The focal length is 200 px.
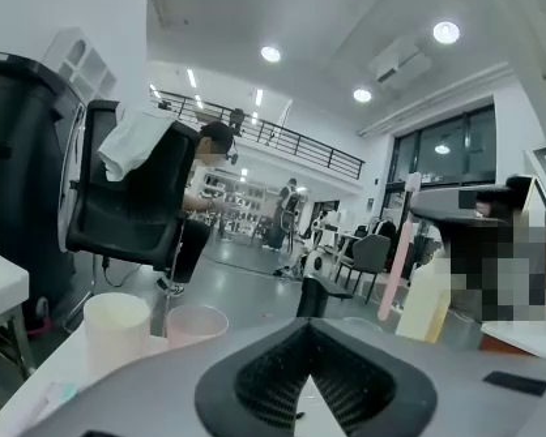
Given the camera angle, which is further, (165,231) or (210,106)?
(210,106)

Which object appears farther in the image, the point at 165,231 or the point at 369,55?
the point at 369,55

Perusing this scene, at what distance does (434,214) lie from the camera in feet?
0.526

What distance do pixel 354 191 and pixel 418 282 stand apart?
6.226 metres

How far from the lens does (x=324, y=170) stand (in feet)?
19.180

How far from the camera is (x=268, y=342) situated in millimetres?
79

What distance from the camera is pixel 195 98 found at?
566.8 cm

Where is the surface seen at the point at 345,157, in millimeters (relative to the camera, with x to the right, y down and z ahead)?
(2314, -2033, 6010)

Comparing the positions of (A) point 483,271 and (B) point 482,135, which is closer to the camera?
(A) point 483,271

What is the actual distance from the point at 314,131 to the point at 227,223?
3852 mm

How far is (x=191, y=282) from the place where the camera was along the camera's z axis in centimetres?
169.0

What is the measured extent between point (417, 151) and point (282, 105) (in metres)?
4.217

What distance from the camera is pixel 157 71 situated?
4.751m

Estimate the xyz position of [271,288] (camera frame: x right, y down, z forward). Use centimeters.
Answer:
(-3.2, 73.3, 200.0)

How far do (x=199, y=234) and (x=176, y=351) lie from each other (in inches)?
51.40

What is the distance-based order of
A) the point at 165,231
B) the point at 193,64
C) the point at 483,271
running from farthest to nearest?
1. the point at 193,64
2. the point at 165,231
3. the point at 483,271

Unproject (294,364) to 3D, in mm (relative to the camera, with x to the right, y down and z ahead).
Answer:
(9, 73, 85)

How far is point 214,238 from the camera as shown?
13.538 feet

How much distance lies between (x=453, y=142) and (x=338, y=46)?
3.665 metres

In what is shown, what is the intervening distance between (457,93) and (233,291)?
5696 millimetres

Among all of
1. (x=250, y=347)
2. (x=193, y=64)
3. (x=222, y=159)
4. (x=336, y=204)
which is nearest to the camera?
(x=250, y=347)

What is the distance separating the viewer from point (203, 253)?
2.751m

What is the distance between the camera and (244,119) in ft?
18.628
